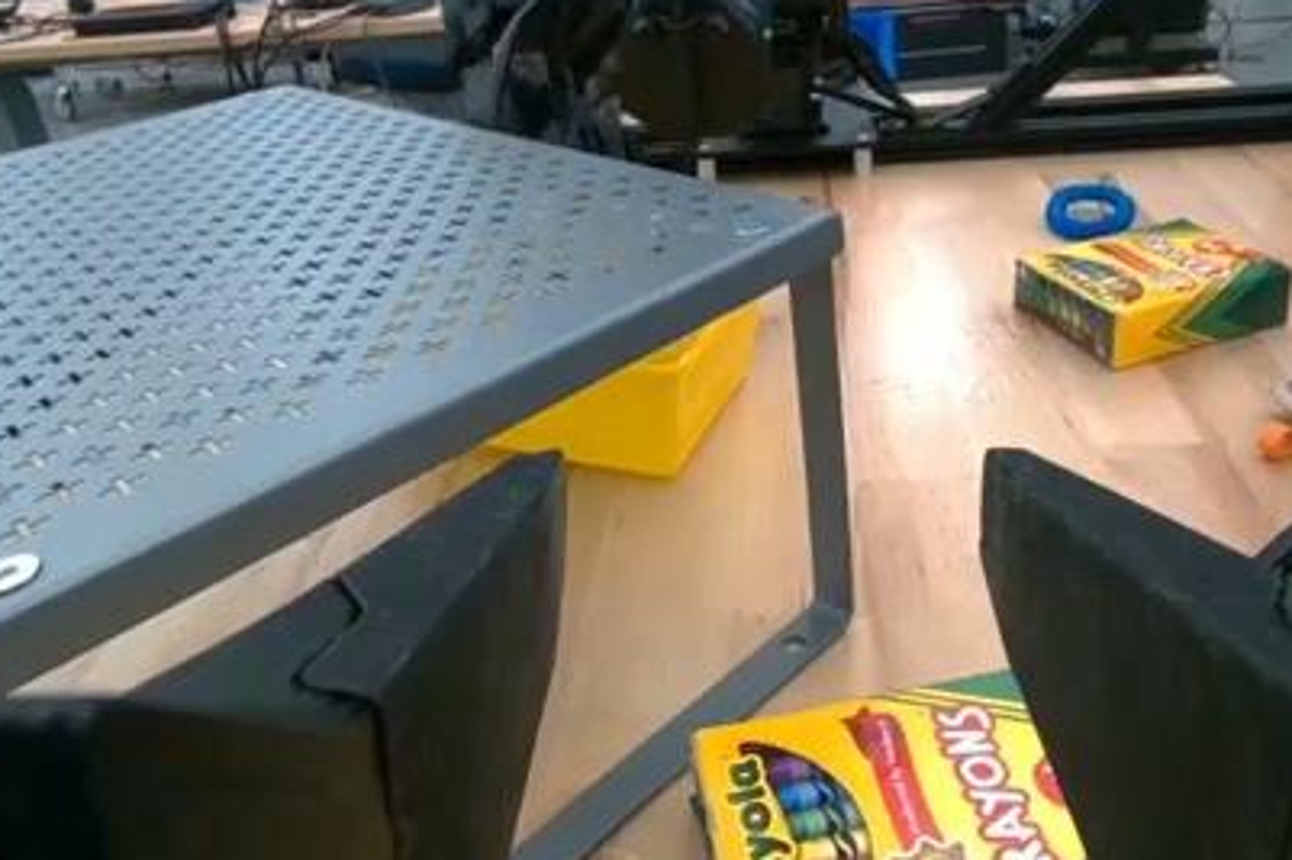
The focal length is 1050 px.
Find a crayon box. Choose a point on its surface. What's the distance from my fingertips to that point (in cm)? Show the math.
Where the fingertips would meet: pixel (782, 505), depth ~ 11.0 cm
Crayon box: pixel (1161, 291), depth ~ 45.4 cm
Ahead = object depth - fingertip depth = 45.4 - 11.0 = 34.4 cm
Right of the fingertips ~ 19.8 cm
Down from the fingertips ~ -3.3 cm
Distance = sqrt(ahead**2 + right**2 + down**2) = sqrt(34.4**2 + 19.8**2 + (-3.3)**2) = 39.8 cm
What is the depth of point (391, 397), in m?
0.20
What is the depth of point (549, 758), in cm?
29.0
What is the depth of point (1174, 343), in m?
0.45
